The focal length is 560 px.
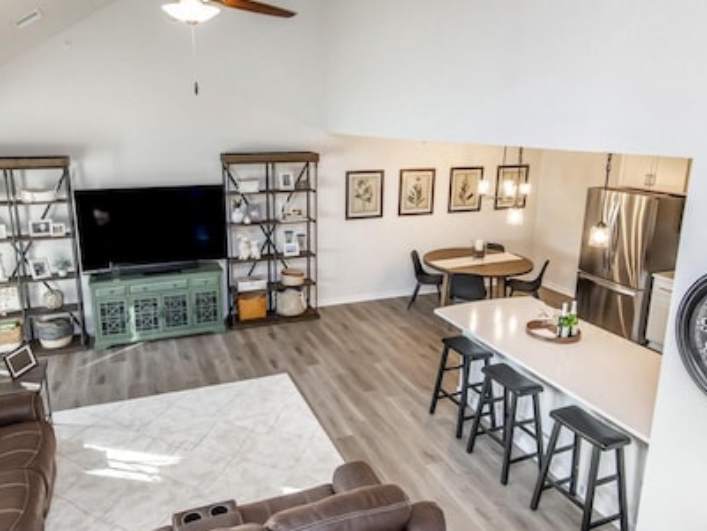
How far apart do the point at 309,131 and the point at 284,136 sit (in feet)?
1.17

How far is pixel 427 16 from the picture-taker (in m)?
4.86

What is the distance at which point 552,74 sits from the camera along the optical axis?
11.3ft

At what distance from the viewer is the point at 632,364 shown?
4.24 meters

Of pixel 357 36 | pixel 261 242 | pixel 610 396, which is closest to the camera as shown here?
pixel 610 396

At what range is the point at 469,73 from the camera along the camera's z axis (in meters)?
4.30

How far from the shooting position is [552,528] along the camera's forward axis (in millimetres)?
3961

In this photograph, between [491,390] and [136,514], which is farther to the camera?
[491,390]

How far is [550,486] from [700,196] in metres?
2.36

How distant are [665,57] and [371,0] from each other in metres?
3.91

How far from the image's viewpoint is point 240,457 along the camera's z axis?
4660 mm

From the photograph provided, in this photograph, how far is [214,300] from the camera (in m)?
7.07

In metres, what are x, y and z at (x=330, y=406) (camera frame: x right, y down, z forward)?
(-0.23, 1.36, 5.48)

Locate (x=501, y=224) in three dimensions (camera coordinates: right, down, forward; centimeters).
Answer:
(237, -66, 917)

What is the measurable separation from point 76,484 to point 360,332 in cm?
385

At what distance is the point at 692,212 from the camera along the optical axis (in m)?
2.79

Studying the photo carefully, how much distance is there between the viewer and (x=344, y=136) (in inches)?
309

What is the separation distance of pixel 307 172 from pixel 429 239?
2.27m

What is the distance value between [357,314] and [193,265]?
2.35m

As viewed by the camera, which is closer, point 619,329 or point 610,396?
point 610,396

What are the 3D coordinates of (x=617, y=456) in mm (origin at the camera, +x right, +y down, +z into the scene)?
(1710, 1232, 3779)

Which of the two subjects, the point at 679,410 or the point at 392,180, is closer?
the point at 679,410

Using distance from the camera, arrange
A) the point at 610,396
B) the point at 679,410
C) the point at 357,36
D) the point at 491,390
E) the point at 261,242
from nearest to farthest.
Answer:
the point at 679,410, the point at 610,396, the point at 491,390, the point at 357,36, the point at 261,242
